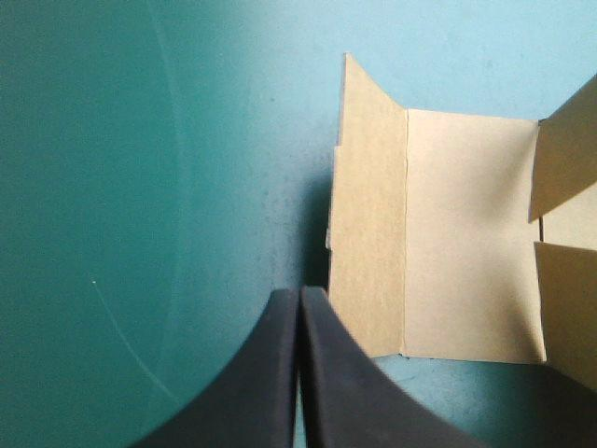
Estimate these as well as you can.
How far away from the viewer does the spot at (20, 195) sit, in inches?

12.4 inches.

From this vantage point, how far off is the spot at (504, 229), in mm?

Somewhere near 342 millimetres.

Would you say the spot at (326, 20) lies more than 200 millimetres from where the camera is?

Yes

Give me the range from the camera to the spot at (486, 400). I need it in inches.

Around 12.4 inches.

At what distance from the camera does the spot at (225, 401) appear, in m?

I'd say 0.070 metres.

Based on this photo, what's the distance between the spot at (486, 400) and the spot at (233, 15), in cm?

Around 34.7 centimetres, point to point.

